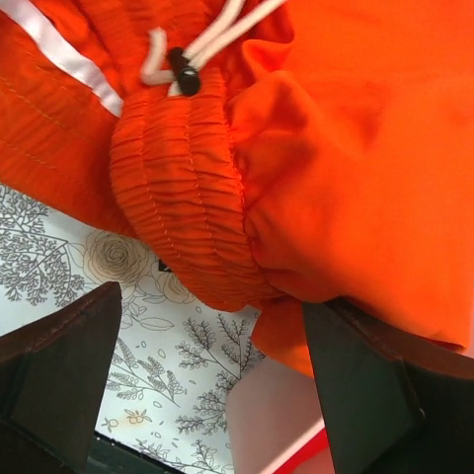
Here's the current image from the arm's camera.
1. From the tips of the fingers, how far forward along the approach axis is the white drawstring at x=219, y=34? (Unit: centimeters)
Approx. 5.9 cm.
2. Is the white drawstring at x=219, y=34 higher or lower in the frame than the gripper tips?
Higher.
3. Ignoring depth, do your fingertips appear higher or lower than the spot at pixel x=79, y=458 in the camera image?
Higher.
